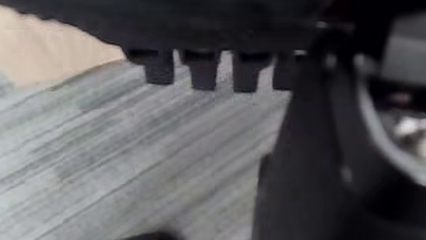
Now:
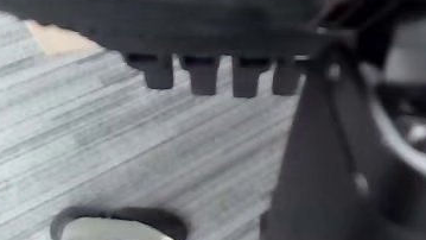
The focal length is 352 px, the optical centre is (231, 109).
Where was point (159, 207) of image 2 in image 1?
[152, 234]
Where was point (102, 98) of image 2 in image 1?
[82, 125]
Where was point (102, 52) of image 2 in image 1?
[79, 75]
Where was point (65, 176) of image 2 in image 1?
[49, 213]
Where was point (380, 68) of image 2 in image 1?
on the gripper
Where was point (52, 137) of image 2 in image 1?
[31, 172]
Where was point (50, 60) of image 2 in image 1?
[21, 89]
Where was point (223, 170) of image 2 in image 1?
[215, 191]
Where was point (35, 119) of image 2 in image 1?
[10, 154]
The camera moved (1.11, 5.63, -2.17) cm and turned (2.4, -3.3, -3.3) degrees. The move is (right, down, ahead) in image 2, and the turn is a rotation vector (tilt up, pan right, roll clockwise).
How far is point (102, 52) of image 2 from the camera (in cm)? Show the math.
In image 1: (79, 75)
Lens distortion: small
Corrected for the turn = (79, 75) rotated by (-2.4, 3.3, 3.3) degrees = (105, 83)
Shift in y = 83 - 52 = 31 px
Pixels from centre = 83 - 109 = -26 px
Depth = (focal length * move down - pixels from centre * move ahead) / shift = (352 * 5.63 - (-26) * (-2.17)) / 31 = (1981.76 - 56.42) / 31 = 1925.34 / 31 = 62.1 cm
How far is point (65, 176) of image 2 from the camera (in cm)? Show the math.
In image 1: (49, 213)
Lens distortion: small
Corrected for the turn = (49, 213) rotated by (-2.4, 3.3, 3.3) degrees = (66, 216)
Shift in y = 216 - 176 = 40 px
Pixels from centre = 216 - 109 = 107 px
Depth = (focal length * move down - pixels from centre * move ahead) / shift = (352 * 5.63 - 107 * (-2.17)) / 40 = (1981.76 - (-232.19)) / 40 = 2213.95 / 40 = 55.3 cm
